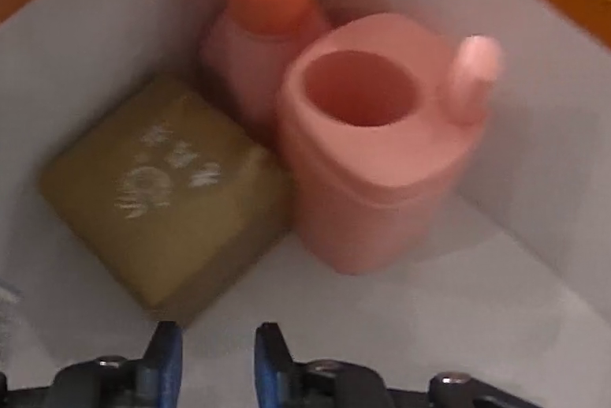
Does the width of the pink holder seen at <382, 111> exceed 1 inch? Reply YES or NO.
YES.
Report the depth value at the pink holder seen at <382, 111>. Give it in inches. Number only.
6.4
